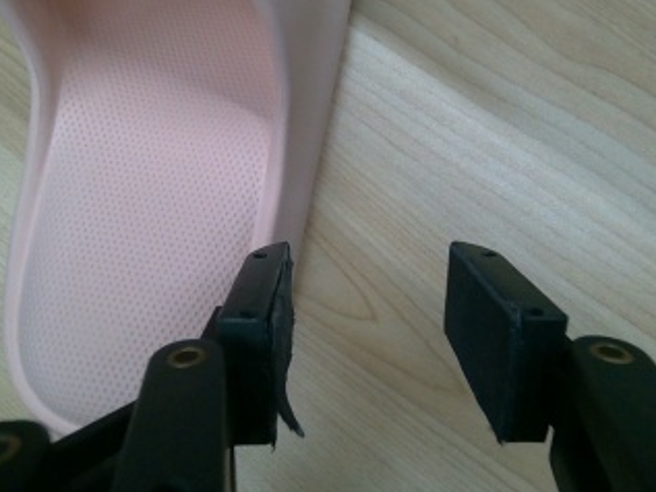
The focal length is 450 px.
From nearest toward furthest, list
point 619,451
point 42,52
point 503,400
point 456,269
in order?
point 619,451
point 503,400
point 456,269
point 42,52

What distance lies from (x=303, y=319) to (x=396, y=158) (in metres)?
0.068

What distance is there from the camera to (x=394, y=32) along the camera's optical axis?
0.562ft

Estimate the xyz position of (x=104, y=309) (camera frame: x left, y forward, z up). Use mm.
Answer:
(66, 133, -19)

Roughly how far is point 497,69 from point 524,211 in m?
0.055

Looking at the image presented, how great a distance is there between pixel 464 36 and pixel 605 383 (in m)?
0.148

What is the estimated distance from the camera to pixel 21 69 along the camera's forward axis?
6.90 inches

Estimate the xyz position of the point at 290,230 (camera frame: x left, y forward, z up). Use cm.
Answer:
(1.2, 14.6, 0.5)

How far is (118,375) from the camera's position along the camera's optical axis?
0.427ft

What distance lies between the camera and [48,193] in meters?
0.139

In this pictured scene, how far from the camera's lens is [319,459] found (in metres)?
0.153

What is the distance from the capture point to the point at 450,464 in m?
0.151

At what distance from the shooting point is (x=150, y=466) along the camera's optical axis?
1.95 inches

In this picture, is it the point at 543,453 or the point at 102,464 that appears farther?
the point at 543,453

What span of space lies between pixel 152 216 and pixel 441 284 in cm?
9.9

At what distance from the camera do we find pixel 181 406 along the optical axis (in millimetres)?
59

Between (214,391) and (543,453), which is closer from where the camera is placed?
(214,391)

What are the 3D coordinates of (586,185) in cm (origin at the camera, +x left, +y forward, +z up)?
(-9.4, 16.1, 2.2)

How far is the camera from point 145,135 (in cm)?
14.1

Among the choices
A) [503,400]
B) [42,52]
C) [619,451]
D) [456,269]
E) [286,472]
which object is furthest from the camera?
[286,472]

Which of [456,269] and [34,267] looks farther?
[34,267]

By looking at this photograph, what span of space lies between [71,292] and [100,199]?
0.029m
